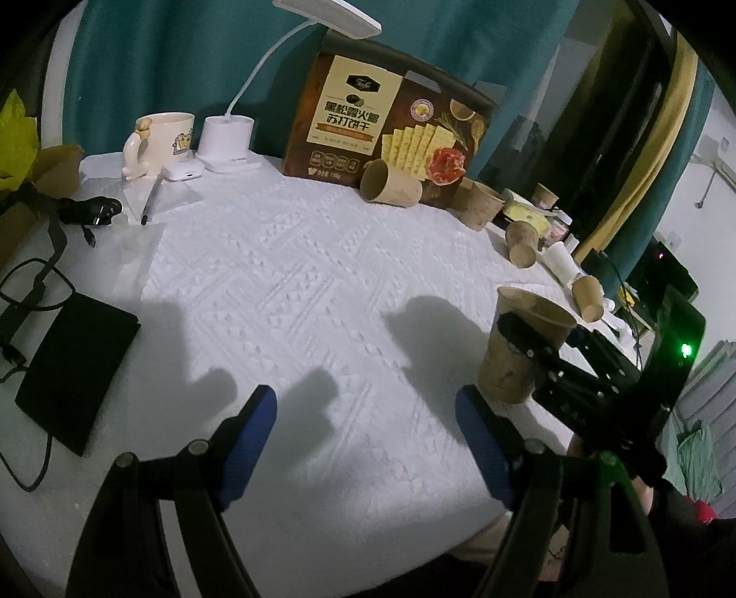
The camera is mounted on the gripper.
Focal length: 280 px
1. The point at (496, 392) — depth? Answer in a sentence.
The point at (496, 392) appears at a camera distance of 21.6 cm.
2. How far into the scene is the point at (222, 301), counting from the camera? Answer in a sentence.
The point at (222, 301) has a depth from the camera of 20.2 cm.
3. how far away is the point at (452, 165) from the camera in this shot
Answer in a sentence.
The camera's distance to the point at (452, 165) comes out to 45.8 cm.
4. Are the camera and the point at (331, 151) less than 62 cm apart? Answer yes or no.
Yes
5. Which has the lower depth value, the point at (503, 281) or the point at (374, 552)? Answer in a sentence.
Of the two, the point at (503, 281) and the point at (374, 552), the one nearest the camera is the point at (374, 552).
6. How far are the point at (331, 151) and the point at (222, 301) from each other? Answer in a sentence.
The direct distance between the point at (331, 151) and the point at (222, 301) works out to 31.5 cm.
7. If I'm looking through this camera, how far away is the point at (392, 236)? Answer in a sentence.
The point at (392, 236) has a depth from the camera of 37.2 cm.
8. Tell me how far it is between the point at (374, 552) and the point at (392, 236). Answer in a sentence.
distance from the point at (374, 552) to the point at (392, 236) is roughly 35.1 cm
